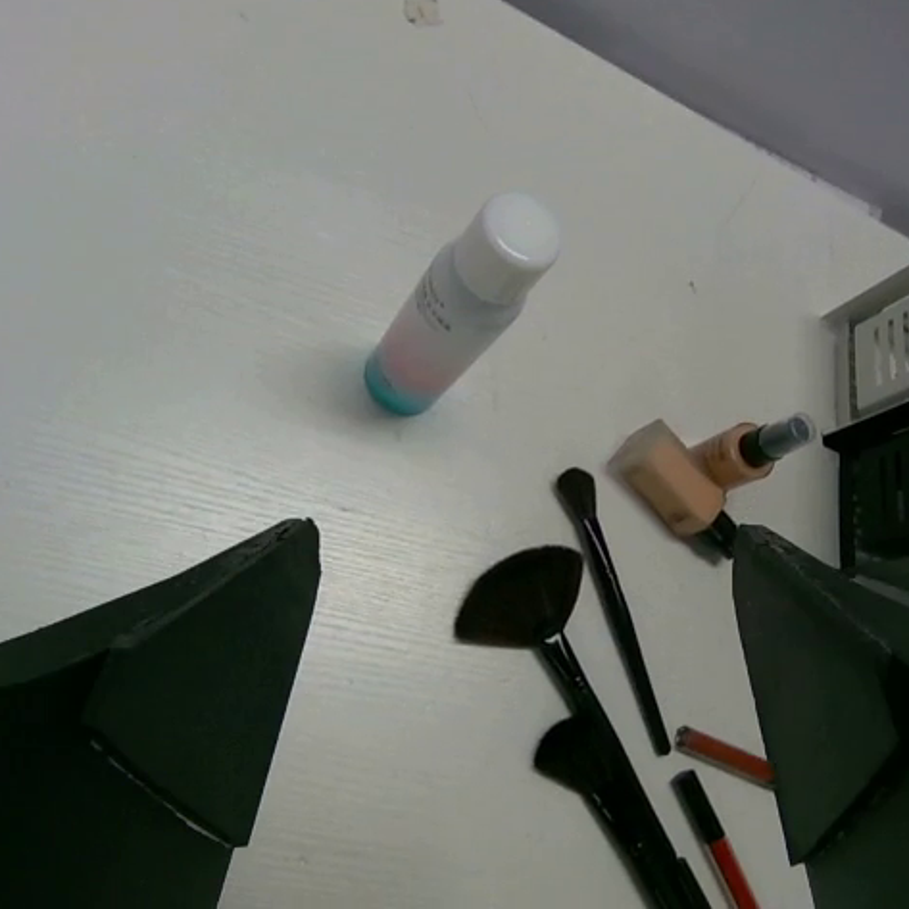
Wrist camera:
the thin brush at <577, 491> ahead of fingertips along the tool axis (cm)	18.4
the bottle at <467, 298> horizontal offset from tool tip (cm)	2.9 left
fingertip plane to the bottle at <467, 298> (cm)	16.4
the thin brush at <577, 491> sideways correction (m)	0.021 right
